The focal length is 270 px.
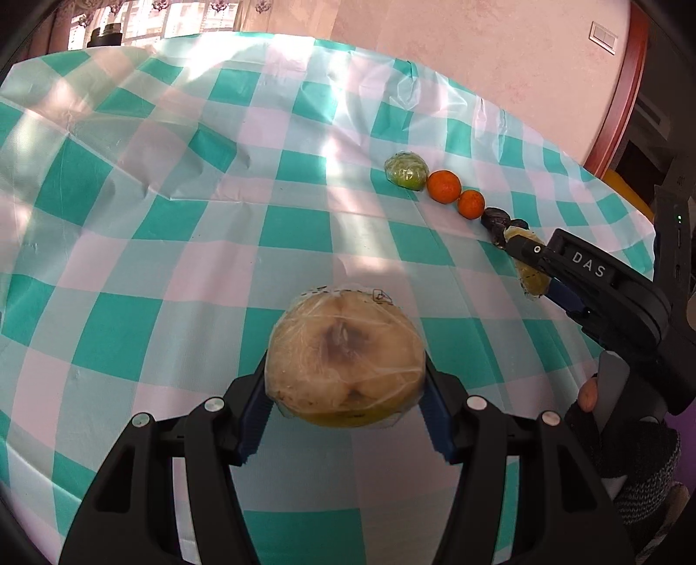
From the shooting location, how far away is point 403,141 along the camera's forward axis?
1.101 feet

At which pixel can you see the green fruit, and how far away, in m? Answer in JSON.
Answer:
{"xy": [406, 171], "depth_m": 0.303}

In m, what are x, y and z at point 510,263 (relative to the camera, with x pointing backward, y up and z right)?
(-0.267, 0.026, 0.188)

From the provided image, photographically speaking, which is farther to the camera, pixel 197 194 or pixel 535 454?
pixel 197 194

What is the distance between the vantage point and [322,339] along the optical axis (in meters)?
0.10

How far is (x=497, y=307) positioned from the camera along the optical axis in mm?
208

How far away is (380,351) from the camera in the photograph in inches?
3.70

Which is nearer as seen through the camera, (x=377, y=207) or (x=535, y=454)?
(x=535, y=454)

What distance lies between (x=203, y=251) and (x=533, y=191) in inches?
18.25

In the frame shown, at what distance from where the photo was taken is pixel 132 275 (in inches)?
5.60

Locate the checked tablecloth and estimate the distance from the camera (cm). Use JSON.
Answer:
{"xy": [174, 244], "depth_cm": 17.0}

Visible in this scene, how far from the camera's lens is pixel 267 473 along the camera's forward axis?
0.310 feet

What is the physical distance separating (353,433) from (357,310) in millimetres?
63

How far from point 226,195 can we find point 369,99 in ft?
0.76

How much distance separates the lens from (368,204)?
0.27m

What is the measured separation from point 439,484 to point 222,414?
112 millimetres

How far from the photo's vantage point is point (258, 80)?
0.26 m

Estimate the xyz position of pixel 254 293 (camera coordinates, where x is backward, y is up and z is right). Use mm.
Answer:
(-160, -5, -57)

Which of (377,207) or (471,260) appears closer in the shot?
(471,260)

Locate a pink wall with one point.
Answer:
(478,44)
